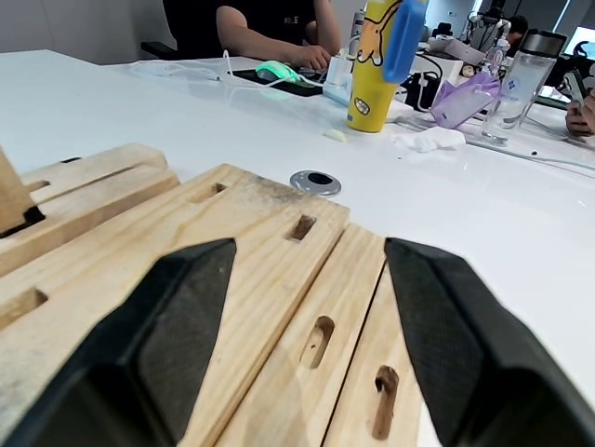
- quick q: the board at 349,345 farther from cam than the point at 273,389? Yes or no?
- yes
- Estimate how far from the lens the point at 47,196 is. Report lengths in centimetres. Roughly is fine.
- It's roughly 19 cm from the lens.
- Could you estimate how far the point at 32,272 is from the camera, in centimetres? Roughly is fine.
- Maybe 15 cm.
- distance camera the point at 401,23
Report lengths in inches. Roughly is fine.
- The depth is 15 in.
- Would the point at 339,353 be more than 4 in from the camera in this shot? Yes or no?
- yes
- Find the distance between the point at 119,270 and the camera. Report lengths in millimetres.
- The camera is 156 mm from the point at 119,270.
